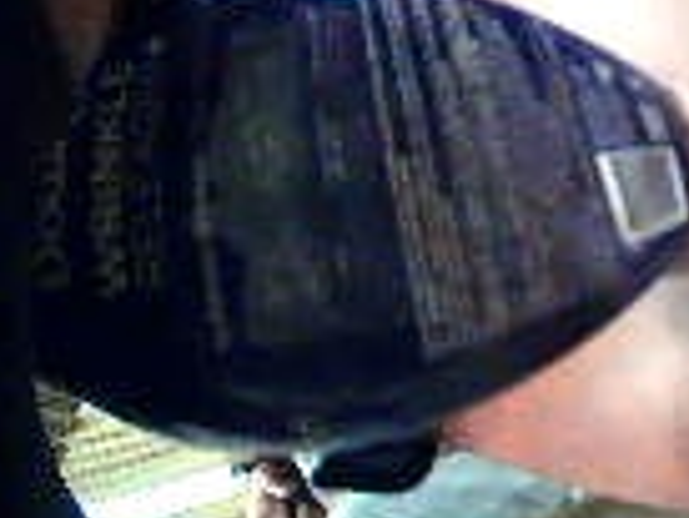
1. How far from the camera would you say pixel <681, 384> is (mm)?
122 millimeters
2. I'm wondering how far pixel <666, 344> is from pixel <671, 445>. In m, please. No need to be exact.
0.06 meters
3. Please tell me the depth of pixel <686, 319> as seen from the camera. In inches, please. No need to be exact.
5 inches
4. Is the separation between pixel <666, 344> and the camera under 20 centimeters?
yes
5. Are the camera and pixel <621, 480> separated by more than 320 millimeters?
no
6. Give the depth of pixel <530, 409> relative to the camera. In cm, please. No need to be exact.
23 centimeters
